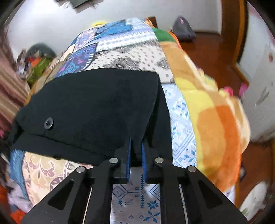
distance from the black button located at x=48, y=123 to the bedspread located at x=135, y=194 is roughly 17.5 centimeters
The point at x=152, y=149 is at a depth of 9.5 centimeters.
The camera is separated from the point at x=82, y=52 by 34.7 centimeters.
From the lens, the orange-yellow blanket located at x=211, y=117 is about 13.0 centimeters away.
